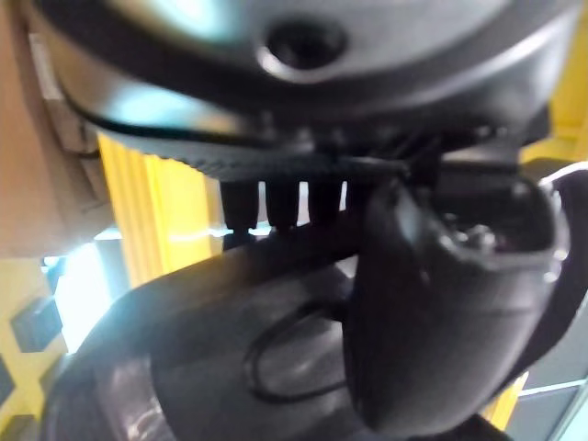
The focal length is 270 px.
Distance of the housing near (x=231, y=358) from the lens?
9.6 centimetres
In this picture, how far from the camera is the surface at (x=425, y=410)?
7.0 centimetres
Could you estimate how far the surface at (x=198, y=164) is from the camera?
6.5 centimetres
What's the straight distance from the surface at (x=553, y=186) over to the housing near (x=231, y=358)?
16.3 centimetres
Hey, which is nearer the camera, the surface at (x=14, y=133) or the surface at (x=157, y=405)?
the surface at (x=157, y=405)
Estimate how far from the lens the surface at (x=553, y=186) is.
13.1 centimetres
